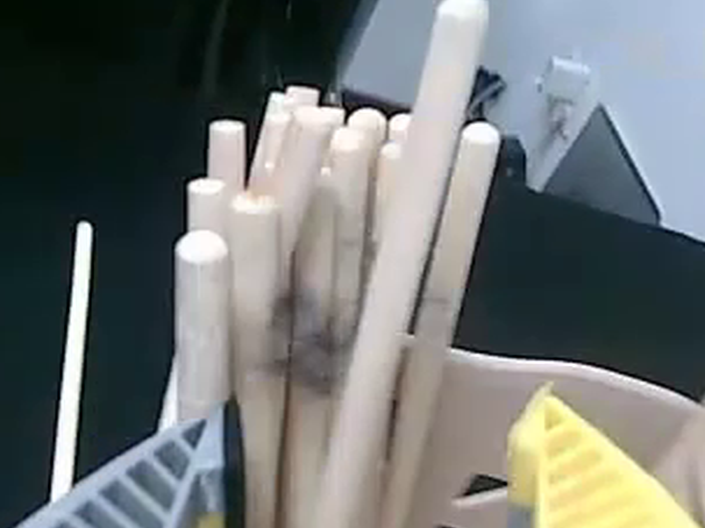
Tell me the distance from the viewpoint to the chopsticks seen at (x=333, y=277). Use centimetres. 15
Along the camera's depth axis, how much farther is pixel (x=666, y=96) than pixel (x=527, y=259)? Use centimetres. 70
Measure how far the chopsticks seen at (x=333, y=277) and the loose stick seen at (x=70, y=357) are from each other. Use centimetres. 22
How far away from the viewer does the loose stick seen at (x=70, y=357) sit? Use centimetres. 35
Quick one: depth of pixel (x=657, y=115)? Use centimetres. 121
